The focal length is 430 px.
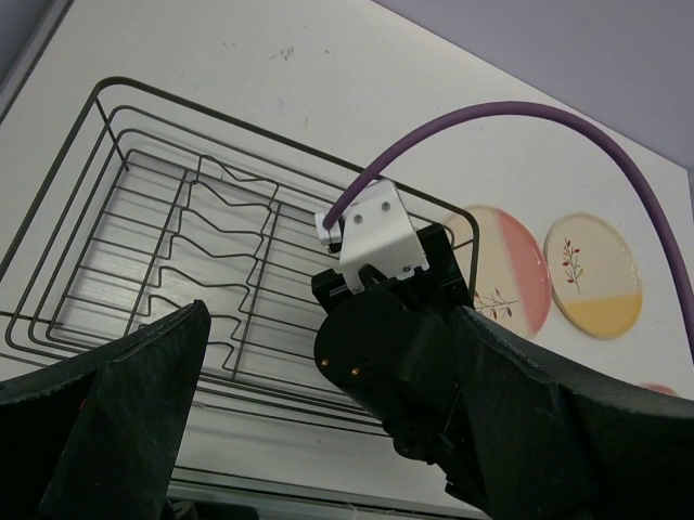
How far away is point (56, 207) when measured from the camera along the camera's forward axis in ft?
1.403

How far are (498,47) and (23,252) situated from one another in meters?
0.735

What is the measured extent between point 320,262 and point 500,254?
0.911ft

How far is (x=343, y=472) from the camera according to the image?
18.26 inches

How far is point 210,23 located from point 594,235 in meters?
0.675

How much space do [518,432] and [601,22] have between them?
76.3 centimetres

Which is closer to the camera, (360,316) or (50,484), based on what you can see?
(50,484)

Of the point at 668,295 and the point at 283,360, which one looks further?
the point at 668,295

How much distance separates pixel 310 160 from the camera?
0.553m

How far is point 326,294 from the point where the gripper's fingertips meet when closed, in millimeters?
176

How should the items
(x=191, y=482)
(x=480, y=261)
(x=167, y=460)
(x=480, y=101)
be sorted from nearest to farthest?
1. (x=167, y=460)
2. (x=191, y=482)
3. (x=480, y=261)
4. (x=480, y=101)

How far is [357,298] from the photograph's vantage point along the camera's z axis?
23.6 cm

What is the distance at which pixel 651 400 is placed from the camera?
0.225 feet

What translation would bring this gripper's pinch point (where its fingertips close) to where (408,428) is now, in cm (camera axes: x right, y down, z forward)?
(4.1, 7.4, 8.6)

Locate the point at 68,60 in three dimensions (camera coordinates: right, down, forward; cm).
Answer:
(-31.1, -22.8, 47.2)

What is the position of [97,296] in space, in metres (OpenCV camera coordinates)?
(-0.248, 0.033, 0.420)

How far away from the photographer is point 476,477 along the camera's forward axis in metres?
0.216

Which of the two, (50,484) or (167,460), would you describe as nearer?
(50,484)

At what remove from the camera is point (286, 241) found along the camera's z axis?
1.678 ft

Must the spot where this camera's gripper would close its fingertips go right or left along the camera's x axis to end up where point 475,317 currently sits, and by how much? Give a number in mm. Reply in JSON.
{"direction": "right", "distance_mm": 45}

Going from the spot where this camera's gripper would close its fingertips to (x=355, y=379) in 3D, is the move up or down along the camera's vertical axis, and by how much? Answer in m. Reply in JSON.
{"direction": "down", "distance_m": 0.039}

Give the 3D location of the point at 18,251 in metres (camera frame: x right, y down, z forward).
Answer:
(-0.315, -0.011, 0.405)

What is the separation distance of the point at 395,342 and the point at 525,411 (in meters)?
0.116

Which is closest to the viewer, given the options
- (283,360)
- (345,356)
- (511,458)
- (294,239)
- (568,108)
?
(511,458)

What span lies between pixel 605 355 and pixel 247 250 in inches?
22.28

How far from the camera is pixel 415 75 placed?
664 millimetres

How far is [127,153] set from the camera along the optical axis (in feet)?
1.534
